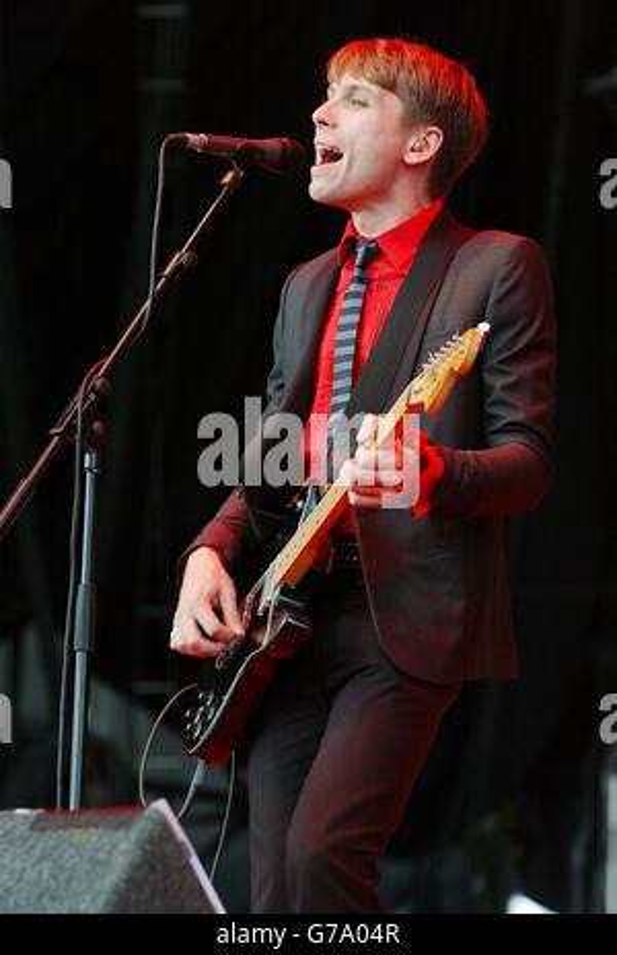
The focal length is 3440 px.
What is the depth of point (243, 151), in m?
5.909
